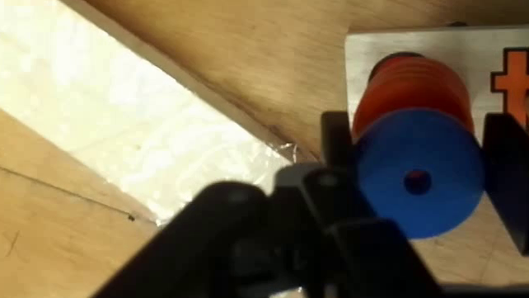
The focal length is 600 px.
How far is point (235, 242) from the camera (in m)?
0.11
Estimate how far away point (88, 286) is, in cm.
28.2
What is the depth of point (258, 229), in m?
0.12
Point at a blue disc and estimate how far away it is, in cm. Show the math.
Pixel: (418, 157)
Edge pixels: (384, 115), (459, 223)
Size in pixels = sqrt((459 - 384)^2 + (223 - 115)^2) = 131 px
Physical size: about 3.5 cm
Distance from the camera = focal length * physical size / size in pixels = 600 * 3.5 / 131 = 16.0 cm
